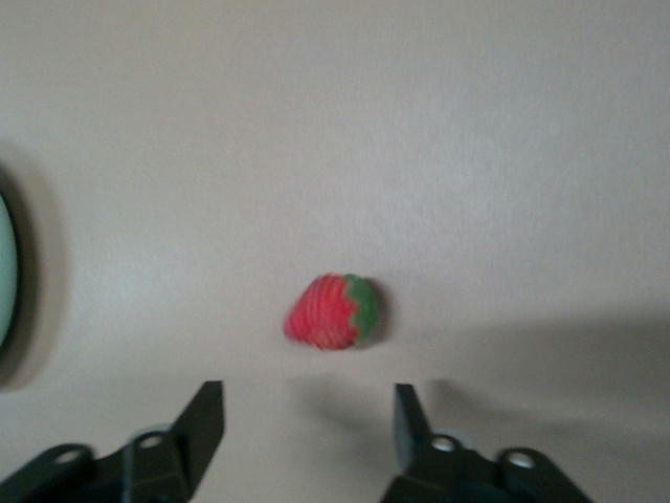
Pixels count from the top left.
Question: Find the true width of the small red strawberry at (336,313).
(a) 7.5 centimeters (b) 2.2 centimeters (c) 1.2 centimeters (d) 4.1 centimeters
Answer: (d) 4.1 centimeters

